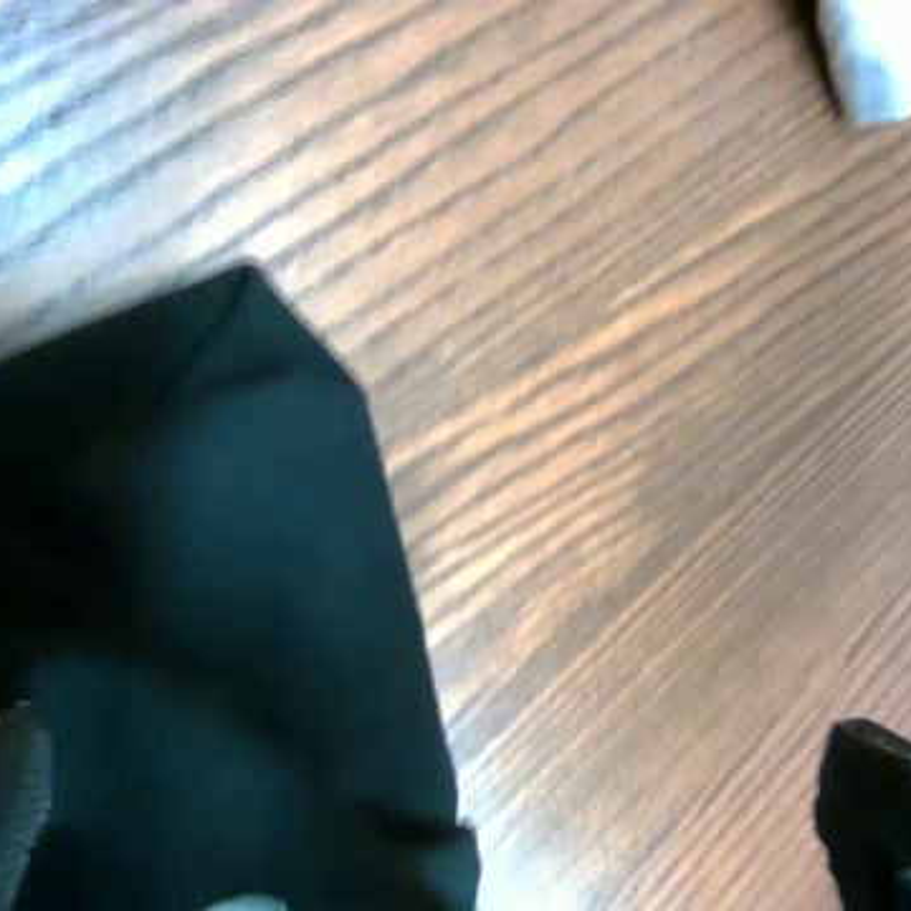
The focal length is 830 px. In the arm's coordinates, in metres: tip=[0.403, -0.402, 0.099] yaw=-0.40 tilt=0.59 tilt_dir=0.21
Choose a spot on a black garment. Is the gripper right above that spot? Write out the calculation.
Black garment: at (89, 540)
Spot straight below the gripper: (226, 564)
Offset right in the image ≈ -0.026 m
Offset up in the image ≈ 0.008 m
Image right, in the arm's axes = (cos(yaw), sin(yaw)) = (cos(-0.40), sin(-0.40)) = (0.921, -0.389)
Image up, in the arm's axes = (-sin(yaw), cos(yaw)) = (0.389, 0.921)
Move = offset right × image right + offset up × image up = -0.026 × (0.921, -0.389) + 0.008 × (0.389, 0.921) = (-0.021, 0.017) m
Target = tip + move = (0.403, -0.402) + (-0.021, 0.017) = (0.382, -0.385) m
Length of the move = √((-0.021)² + 0.017²) = 0.027 m
Lined up (within 0.02 m)? 0.027 ≥ 0.02, so no
